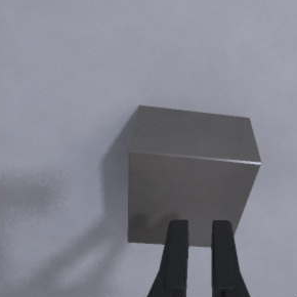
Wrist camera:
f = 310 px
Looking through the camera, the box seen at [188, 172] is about 168 millimetres away.
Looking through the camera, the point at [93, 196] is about 255 millimetres away.
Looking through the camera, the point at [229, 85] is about 180 millimetres away.
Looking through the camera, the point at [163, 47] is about 171 millimetres away.
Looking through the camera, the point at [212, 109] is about 192 millimetres away.
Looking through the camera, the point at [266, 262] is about 299 millimetres away.
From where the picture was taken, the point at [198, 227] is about 198 millimetres away.
